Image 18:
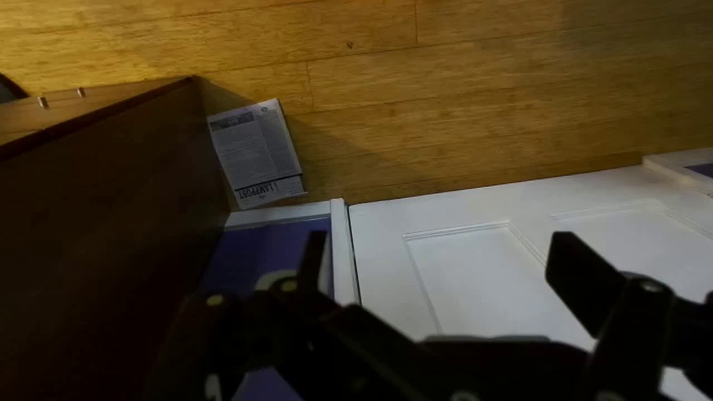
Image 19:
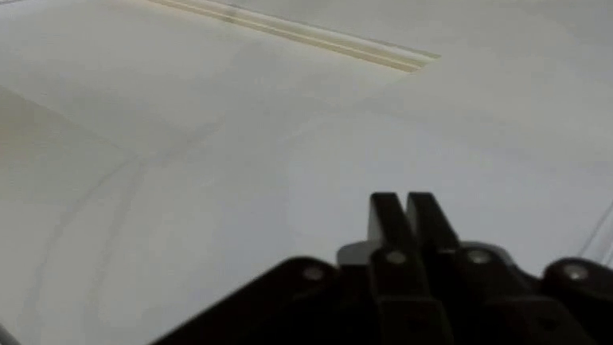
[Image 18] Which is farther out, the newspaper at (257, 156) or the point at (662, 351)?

It's the newspaper at (257, 156).

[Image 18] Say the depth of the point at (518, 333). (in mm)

699 mm.

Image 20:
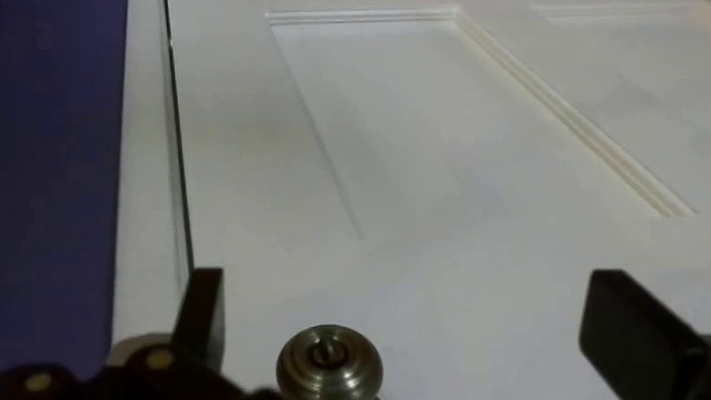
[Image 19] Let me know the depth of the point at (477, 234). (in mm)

About 297 mm.

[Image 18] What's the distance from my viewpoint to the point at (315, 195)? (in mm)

Looks like 1201 mm.

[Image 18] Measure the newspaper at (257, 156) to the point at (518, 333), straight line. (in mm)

They're about 786 mm apart.

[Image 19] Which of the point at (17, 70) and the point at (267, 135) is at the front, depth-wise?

Looks like the point at (267, 135).

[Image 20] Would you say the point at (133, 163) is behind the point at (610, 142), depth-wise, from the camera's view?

No.

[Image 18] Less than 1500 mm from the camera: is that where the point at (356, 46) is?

Yes.

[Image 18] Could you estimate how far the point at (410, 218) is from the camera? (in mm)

Roughly 1105 mm from the viewpoint.

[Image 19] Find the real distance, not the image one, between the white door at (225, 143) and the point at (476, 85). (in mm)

About 213 mm, straight-line.

